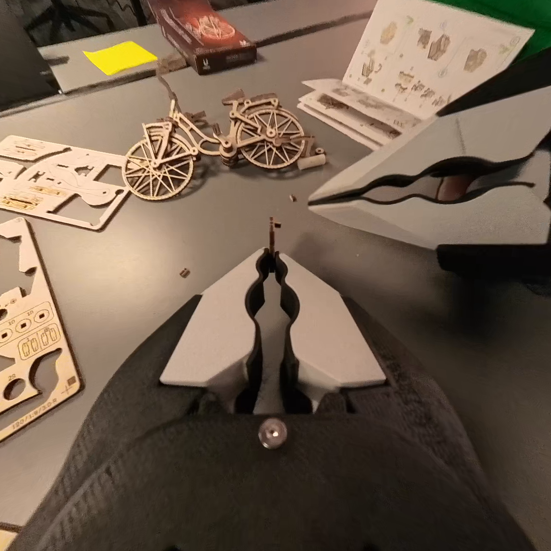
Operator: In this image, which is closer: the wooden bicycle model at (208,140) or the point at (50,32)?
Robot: The wooden bicycle model at (208,140).
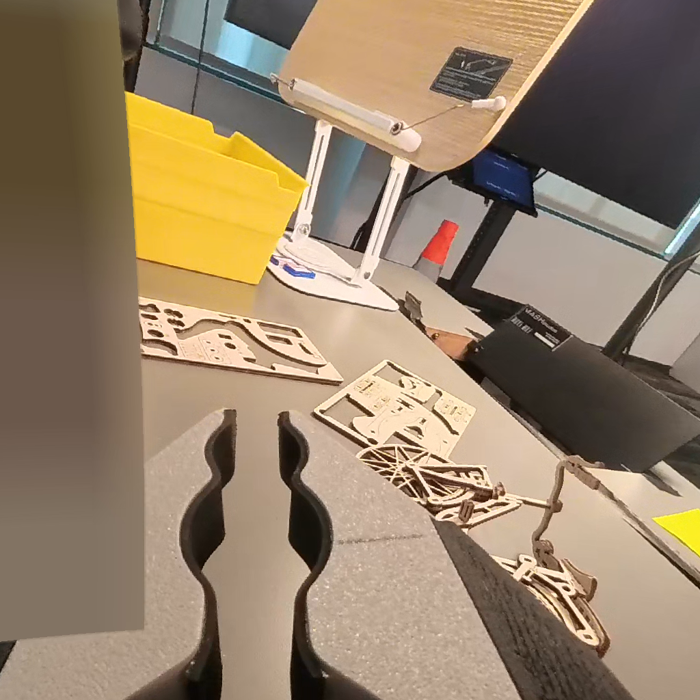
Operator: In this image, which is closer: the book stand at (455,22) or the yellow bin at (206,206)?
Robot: The yellow bin.
